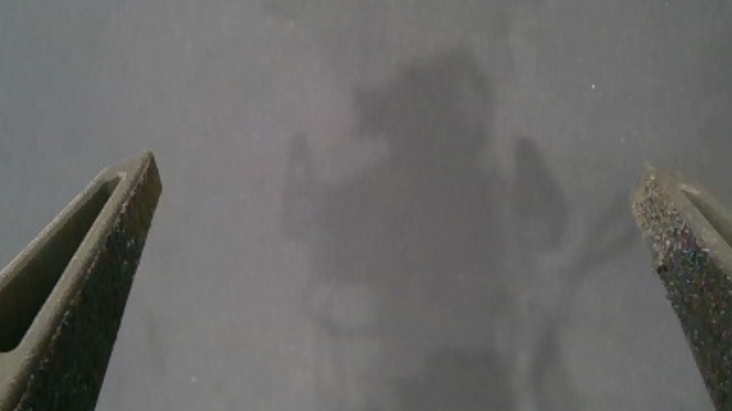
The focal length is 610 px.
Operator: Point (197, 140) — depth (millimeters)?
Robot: Approximately 304 millimeters
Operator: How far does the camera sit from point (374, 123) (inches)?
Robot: Approximately 11.6 inches
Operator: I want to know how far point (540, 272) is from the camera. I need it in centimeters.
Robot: Approximately 30.2 centimeters
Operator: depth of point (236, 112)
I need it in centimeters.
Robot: Approximately 29.9 centimeters
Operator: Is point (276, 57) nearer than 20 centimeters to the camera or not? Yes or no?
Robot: No
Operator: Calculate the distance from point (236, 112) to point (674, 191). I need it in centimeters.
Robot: Approximately 22.4 centimeters
